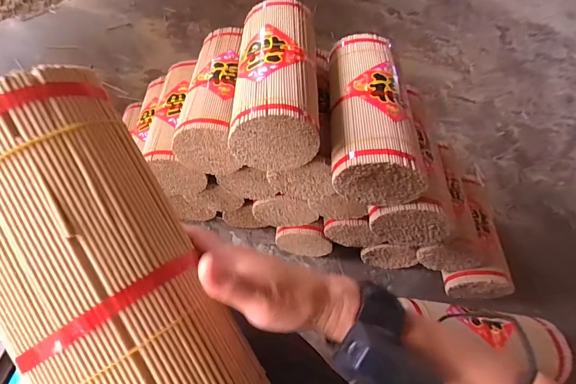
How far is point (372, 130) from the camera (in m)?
0.567
